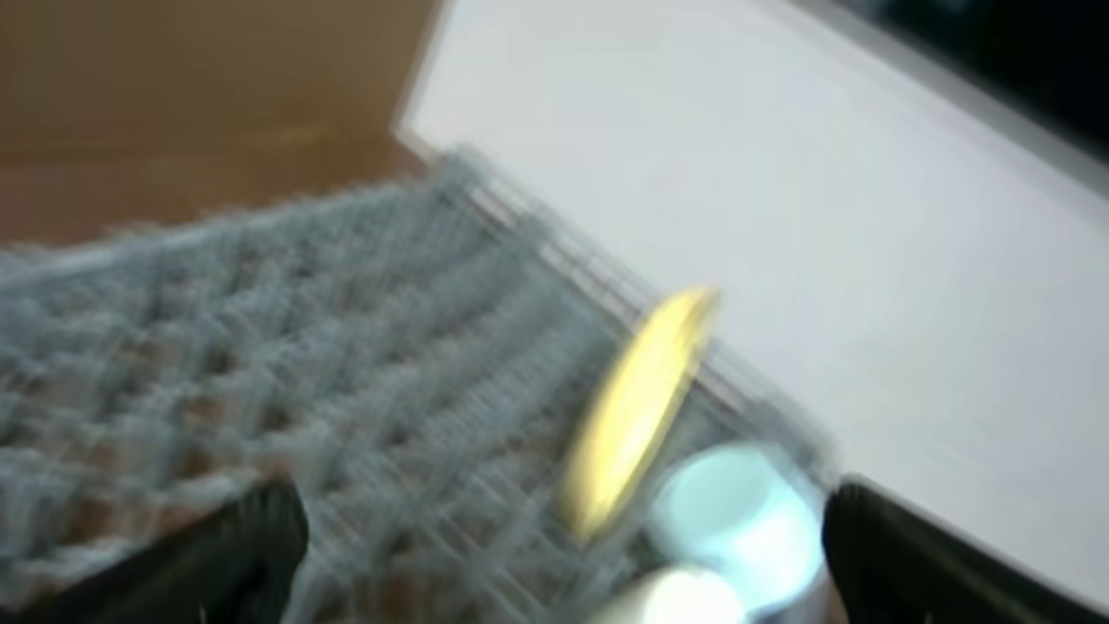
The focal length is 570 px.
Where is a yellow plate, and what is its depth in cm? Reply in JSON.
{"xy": [645, 387], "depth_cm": 31.0}
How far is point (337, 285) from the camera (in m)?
0.475
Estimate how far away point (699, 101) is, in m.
0.580
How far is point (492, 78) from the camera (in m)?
0.678
